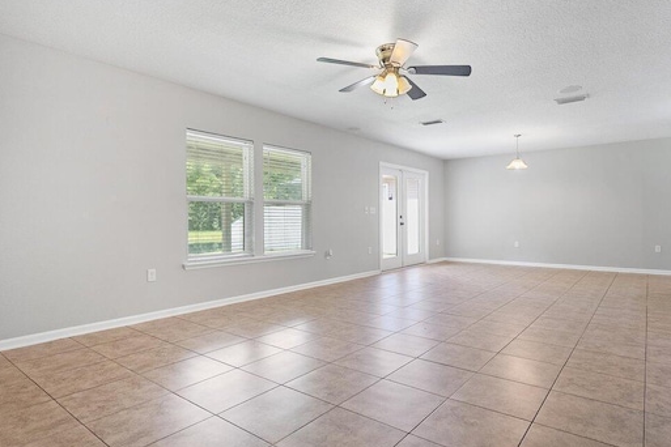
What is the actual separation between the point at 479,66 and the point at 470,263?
582 cm

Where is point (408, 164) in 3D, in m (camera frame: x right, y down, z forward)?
(1.61, -1.28, 8.12)

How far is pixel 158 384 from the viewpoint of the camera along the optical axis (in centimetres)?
249

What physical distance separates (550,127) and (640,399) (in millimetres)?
5101

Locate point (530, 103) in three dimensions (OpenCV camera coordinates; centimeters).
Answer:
(258, -157, 482)

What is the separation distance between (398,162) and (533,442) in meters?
6.59

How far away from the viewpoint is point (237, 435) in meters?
1.85

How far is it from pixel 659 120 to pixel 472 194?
3.92 m

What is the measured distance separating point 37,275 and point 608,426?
435cm

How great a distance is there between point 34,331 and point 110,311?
1.90 feet

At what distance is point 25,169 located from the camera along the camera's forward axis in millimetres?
3467

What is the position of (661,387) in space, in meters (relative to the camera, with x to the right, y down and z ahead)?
(2.00, 1.00, 2.10)

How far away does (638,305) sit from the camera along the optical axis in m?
4.17

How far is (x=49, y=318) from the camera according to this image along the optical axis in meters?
3.55

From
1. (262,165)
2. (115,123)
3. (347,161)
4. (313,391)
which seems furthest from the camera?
(347,161)

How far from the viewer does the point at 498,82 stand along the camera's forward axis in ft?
13.5

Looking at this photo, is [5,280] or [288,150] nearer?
[5,280]

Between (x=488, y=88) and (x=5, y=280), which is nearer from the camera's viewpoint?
(x=5, y=280)

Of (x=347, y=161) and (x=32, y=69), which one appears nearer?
(x=32, y=69)

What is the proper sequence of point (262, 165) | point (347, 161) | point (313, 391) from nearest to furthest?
1. point (313, 391)
2. point (262, 165)
3. point (347, 161)

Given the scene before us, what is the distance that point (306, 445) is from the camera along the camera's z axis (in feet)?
5.67

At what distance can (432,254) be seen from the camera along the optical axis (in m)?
8.93

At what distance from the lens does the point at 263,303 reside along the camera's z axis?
4850 millimetres
